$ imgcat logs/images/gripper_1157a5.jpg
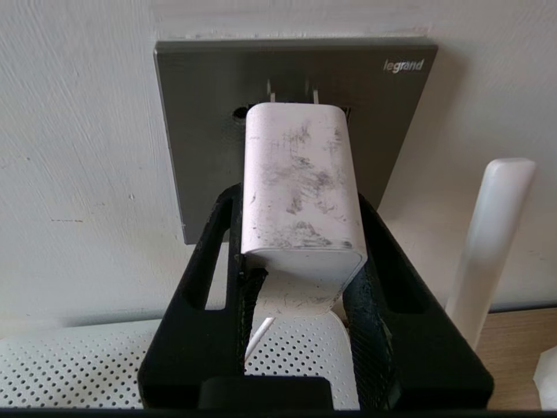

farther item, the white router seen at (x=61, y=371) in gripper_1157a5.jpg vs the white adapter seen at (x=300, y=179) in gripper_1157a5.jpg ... The white router
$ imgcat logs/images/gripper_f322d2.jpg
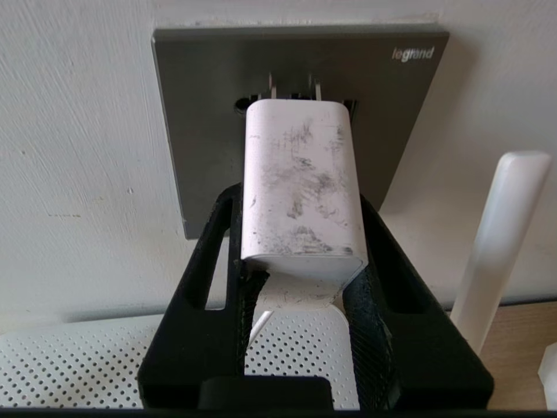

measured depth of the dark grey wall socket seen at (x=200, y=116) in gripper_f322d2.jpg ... 12.5 cm
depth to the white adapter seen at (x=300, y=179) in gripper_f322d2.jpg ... 10.0 cm
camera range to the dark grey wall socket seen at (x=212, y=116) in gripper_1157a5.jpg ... 12.8 cm
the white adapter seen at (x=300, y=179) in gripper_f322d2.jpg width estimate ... 3.1 cm
